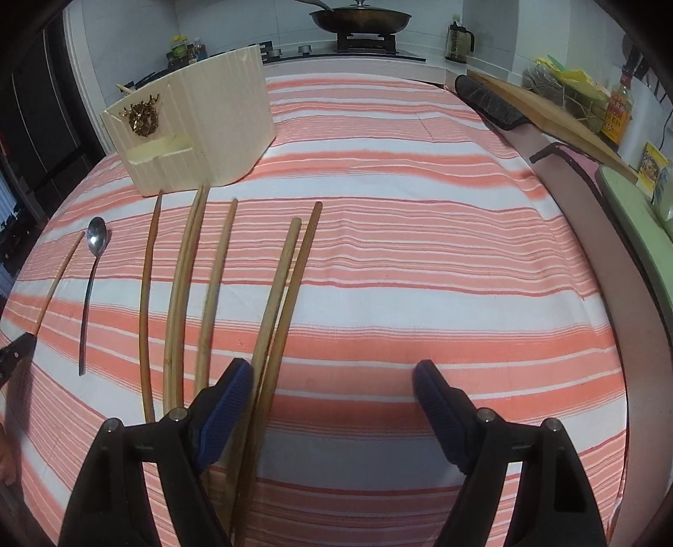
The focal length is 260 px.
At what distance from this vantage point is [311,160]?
223mm

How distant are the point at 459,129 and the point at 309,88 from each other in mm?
319

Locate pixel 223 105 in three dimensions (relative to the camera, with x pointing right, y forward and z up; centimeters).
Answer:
(-8.9, 15.8, 15.2)

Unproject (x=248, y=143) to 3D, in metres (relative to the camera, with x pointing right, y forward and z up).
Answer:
(-0.080, 0.209, 0.141)

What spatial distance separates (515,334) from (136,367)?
0.230m

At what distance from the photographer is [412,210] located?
0.178m

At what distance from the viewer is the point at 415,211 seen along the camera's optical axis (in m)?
0.176

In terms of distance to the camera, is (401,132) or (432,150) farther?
(401,132)

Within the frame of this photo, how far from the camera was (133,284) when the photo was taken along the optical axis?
0.519ft

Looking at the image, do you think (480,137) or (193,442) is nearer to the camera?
(193,442)

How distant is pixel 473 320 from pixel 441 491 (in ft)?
0.303

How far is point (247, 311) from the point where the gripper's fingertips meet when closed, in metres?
0.057

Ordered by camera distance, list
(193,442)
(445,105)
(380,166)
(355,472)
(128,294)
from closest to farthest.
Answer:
(193,442)
(355,472)
(128,294)
(380,166)
(445,105)

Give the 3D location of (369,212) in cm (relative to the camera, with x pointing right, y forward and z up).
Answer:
(2.7, 17.8, 5.6)

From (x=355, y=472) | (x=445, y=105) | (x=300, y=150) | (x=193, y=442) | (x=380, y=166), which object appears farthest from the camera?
(x=445, y=105)

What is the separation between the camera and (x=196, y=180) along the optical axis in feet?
0.677

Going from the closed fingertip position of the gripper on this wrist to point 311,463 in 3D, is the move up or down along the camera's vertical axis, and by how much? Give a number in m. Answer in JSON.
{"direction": "down", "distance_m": 0.041}

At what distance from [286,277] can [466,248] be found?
11.9 centimetres

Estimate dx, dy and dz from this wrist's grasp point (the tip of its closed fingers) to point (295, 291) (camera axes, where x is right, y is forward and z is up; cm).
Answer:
(-2.2, 1.8, 3.6)

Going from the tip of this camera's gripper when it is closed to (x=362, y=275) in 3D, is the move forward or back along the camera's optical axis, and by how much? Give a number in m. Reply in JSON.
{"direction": "forward", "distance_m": 0.021}

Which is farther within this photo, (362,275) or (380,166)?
(380,166)

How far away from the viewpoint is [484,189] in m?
0.187

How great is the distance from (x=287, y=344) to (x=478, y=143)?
30.0 centimetres

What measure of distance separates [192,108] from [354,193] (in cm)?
15.2

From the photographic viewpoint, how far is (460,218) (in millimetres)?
171

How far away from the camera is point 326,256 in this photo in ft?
0.523

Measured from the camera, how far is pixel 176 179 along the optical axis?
20.5cm
